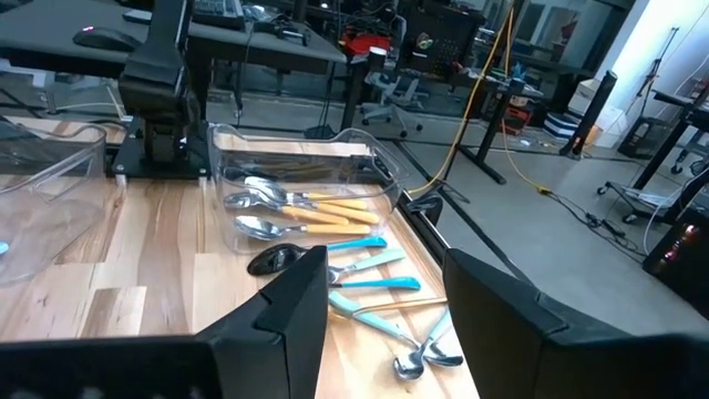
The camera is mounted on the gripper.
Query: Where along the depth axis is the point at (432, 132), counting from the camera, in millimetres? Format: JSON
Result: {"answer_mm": 3732}
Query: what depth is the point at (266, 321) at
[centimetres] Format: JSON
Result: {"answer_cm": 6.1}
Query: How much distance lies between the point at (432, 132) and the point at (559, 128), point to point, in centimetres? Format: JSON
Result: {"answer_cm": 197.9}
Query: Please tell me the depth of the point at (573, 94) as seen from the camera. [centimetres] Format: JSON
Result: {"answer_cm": 470.3}
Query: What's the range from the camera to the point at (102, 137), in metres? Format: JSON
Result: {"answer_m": 0.399}
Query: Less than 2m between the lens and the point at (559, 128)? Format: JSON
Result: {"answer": false}
